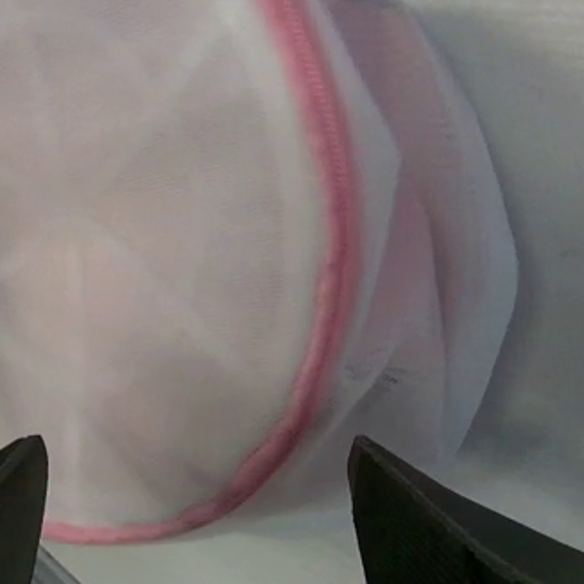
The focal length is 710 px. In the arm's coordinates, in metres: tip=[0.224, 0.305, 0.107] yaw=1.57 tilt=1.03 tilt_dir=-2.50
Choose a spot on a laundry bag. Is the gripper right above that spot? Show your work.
Laundry bag: at (190, 138)
Going straight down, the gripper lands at: (203, 437)
Error right in the picture ≈ 0.007 m
Error up in the picture ≈ 0.060 m
Picture right, in the arm's axes = (cos(yaw), sin(yaw)) = (cos(1.57), sin(1.57)) = (0.001, 1.000)
Picture up, in the arm's axes = (-sin(yaw), cos(yaw)) = (-1.000, 0.001)
Move = error right × picture right + error up × picture up = 0.007 × (0.001, 1.000) + 0.060 × (-1.000, 0.001) = (-0.060, 0.007) m
New position = tip + move = (0.224, 0.305) + (-0.060, 0.007) = (0.164, 0.312) m
Length of the move = √((-0.060)² + 0.007²) = 0.060 m
Lined up (within 0.02 m)? 0.060 ≥ 0.02, so no
